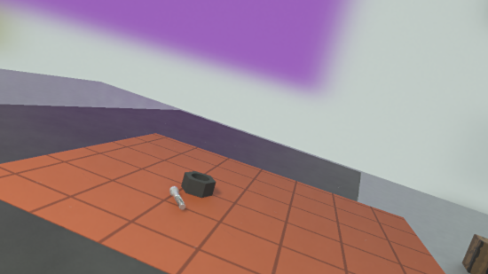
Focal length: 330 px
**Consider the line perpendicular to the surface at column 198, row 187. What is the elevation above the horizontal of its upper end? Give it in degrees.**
approximately 1 degree

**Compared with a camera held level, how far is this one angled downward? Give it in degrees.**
approximately 9 degrees

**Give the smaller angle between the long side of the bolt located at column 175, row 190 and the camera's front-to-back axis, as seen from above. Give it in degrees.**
approximately 28 degrees

